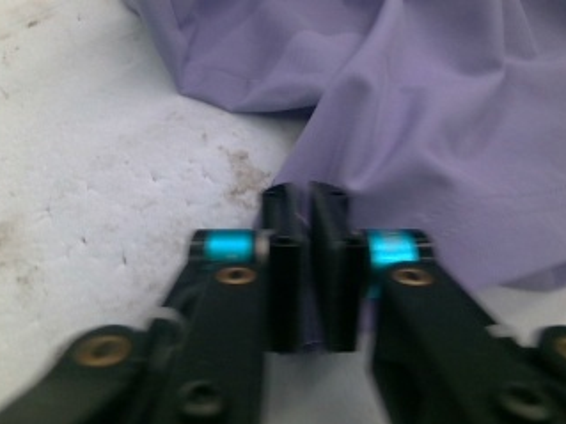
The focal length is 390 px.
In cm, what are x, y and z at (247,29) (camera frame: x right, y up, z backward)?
(-1.4, 7.0, -14.7)

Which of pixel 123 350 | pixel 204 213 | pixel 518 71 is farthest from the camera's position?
pixel 518 71

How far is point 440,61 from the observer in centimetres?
14.6

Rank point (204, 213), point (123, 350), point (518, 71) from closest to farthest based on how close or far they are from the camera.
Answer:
point (123, 350) → point (204, 213) → point (518, 71)

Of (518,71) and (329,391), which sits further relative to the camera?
(518,71)

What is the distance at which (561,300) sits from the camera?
0.11 m

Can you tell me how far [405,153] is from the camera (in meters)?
0.11

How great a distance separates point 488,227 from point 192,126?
0.321 ft

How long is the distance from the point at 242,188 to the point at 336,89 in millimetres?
42

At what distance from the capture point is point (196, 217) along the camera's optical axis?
11.7cm

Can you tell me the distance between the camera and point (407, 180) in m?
0.11

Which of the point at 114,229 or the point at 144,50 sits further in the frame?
the point at 144,50

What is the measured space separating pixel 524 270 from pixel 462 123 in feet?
0.16

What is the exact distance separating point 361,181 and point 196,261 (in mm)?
53

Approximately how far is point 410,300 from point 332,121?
0.211ft

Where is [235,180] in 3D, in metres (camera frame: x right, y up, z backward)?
(-0.016, 0.010, -0.125)

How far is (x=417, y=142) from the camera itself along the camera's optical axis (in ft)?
0.37

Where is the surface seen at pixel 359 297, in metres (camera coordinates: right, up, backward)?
(0.016, -0.018, -0.081)

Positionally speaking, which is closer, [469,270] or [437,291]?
[437,291]

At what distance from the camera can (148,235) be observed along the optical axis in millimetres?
113

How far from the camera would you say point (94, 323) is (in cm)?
10.0

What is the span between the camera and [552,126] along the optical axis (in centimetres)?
13.3

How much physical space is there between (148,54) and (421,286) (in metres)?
0.14
